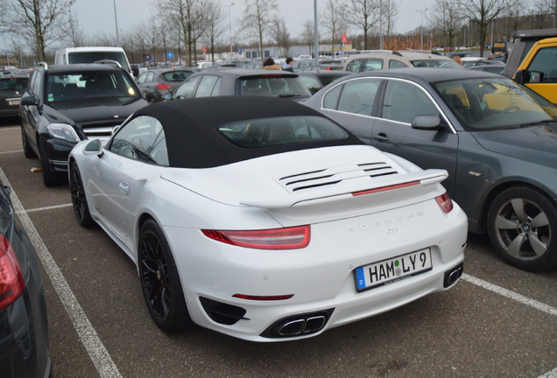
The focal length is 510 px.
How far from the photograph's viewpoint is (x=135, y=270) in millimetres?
4215

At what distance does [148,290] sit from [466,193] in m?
2.75

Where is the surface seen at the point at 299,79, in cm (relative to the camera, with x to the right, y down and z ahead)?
(38, -192, 892)

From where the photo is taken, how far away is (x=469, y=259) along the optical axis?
4.30 m

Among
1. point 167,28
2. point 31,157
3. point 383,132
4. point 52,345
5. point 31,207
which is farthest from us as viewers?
point 167,28

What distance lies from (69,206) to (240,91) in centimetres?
311

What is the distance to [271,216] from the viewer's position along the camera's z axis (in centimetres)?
257

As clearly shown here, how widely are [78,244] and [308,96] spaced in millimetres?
4919

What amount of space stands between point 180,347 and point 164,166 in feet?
3.78

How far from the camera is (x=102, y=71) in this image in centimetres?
842

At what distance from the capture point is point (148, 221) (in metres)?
3.12

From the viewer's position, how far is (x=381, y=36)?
4009 cm

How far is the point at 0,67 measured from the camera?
198 ft

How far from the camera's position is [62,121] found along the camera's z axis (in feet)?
23.3

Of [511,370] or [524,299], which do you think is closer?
[511,370]

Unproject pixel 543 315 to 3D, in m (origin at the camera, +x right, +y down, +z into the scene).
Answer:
(1.71, 0.82, 3.29)

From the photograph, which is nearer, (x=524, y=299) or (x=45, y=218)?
(x=524, y=299)

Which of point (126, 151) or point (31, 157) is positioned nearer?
point (126, 151)

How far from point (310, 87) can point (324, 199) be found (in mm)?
8867

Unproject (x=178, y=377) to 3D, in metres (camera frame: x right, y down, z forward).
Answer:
(-0.54, 1.01, 2.74)

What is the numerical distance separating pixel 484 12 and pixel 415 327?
25219mm

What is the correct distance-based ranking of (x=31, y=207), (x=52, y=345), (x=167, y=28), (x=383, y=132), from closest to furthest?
(x=52, y=345), (x=383, y=132), (x=31, y=207), (x=167, y=28)

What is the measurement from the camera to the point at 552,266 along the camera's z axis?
151 inches
